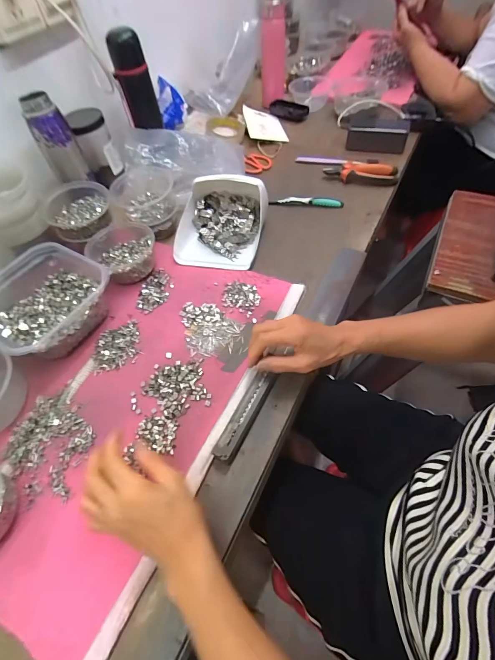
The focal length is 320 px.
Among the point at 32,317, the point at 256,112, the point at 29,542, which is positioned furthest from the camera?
the point at 256,112

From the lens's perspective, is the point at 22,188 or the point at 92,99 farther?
the point at 92,99

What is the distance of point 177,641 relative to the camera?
1.009ft

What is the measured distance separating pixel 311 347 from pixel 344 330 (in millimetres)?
56

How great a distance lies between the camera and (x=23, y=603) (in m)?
0.319

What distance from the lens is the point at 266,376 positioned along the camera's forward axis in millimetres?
419

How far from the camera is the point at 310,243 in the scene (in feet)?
1.905

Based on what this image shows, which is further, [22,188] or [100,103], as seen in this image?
[100,103]

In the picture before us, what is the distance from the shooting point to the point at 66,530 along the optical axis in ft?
1.183

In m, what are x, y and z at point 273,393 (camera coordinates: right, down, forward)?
(0.036, 0.087, 0.439)

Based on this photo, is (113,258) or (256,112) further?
(256,112)

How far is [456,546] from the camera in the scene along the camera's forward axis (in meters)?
0.259

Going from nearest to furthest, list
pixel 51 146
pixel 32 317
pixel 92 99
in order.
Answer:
pixel 32 317, pixel 51 146, pixel 92 99

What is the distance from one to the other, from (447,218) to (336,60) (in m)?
0.785

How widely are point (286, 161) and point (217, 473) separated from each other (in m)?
0.688

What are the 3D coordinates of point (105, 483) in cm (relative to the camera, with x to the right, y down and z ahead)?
(-13.4, 14.5, 30.4)

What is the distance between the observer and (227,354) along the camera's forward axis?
46.8cm

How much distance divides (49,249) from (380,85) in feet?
3.075

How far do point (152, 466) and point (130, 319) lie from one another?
10.18 inches

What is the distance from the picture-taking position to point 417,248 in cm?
82.2

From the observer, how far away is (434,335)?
401mm

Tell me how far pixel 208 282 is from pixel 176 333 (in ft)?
0.360

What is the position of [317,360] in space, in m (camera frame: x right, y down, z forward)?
(0.086, 0.038, 0.392)
